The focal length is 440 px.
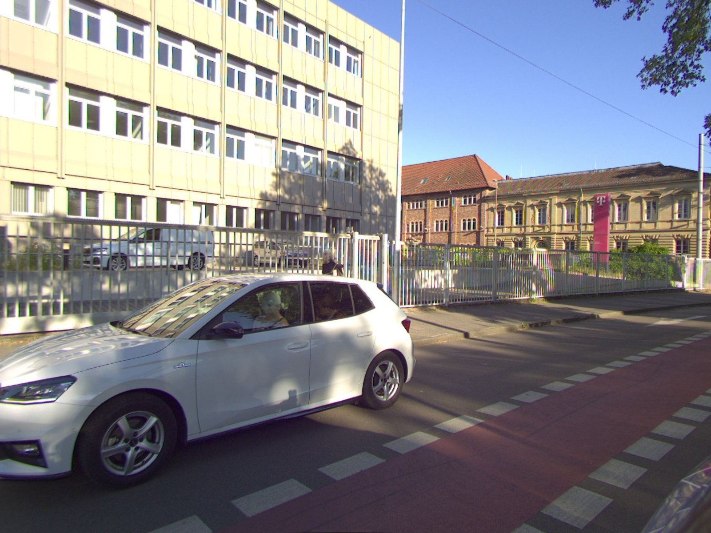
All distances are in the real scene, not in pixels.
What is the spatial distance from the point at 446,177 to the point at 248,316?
6587 centimetres

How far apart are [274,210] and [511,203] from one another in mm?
38255

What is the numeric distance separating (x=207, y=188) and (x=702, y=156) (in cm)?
3864

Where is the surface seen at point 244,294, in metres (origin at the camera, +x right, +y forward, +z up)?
(-0.96, 3.75, -0.23)

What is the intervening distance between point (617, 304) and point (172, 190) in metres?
23.9

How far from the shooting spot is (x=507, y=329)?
1068cm

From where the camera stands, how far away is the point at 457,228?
6488 cm

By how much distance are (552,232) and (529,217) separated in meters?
3.44

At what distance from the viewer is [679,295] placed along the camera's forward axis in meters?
21.0

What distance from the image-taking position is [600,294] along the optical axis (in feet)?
64.4

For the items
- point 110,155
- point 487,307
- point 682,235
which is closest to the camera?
point 487,307

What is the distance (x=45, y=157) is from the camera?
2179 cm

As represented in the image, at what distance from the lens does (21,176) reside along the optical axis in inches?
830

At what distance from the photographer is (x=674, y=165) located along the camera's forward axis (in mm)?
50024

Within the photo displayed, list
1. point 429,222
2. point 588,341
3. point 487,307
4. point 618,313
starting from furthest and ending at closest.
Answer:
point 429,222, point 618,313, point 487,307, point 588,341

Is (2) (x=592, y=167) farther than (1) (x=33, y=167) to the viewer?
Yes

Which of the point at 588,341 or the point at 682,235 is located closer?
the point at 588,341

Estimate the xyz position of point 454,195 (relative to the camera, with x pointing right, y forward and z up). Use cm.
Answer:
(1448, 6509, 1009)

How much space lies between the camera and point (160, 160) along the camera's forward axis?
1031 inches

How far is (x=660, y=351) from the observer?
796cm

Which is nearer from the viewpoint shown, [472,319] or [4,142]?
[472,319]

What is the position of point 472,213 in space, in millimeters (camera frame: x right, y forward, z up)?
(16537, 63266, 7293)

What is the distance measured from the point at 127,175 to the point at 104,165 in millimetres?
1271
